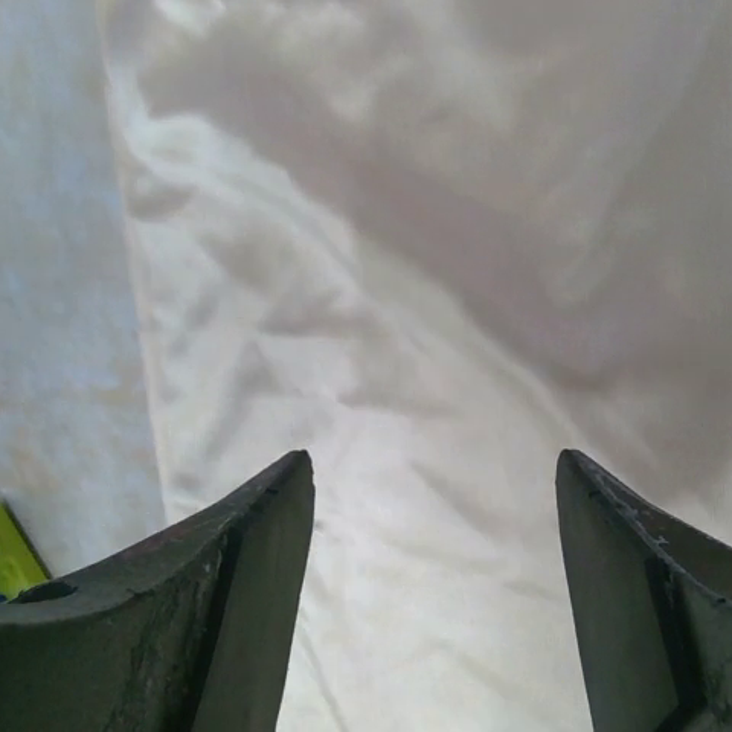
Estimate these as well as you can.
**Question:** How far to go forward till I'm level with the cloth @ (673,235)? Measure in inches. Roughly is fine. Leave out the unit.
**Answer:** 2

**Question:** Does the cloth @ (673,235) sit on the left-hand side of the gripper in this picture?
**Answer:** no

